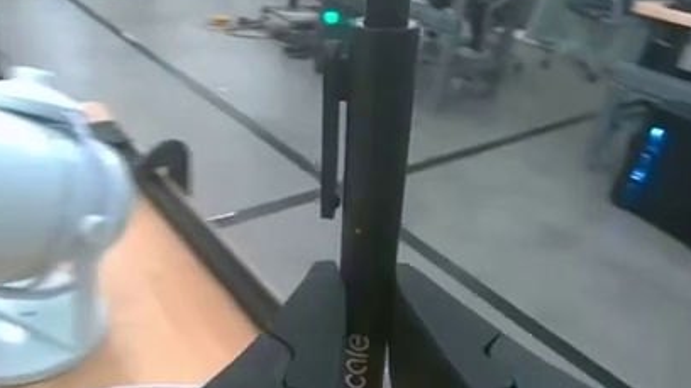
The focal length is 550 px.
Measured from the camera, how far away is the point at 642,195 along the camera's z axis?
240.0 centimetres

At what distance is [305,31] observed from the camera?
12.368 feet

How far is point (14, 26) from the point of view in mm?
3408

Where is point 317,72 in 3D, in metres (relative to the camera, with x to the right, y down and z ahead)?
(-0.181, -0.760, 3.427)

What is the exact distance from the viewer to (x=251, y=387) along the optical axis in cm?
5.9

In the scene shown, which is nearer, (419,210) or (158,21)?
(419,210)

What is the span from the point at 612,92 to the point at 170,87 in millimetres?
2249

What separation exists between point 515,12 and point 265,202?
7.026 feet

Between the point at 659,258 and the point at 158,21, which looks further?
the point at 158,21

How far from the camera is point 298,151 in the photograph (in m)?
2.472

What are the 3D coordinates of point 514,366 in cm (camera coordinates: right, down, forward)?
(1.9, 2.0, 6.5)

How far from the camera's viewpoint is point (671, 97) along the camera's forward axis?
237.1 centimetres

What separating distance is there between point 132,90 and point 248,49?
105.4cm

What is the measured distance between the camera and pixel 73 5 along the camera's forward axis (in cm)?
396.2

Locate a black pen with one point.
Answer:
(381, 104)

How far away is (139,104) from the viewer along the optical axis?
267.7 cm

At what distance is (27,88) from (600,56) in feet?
14.565

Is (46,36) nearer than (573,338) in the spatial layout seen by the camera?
No
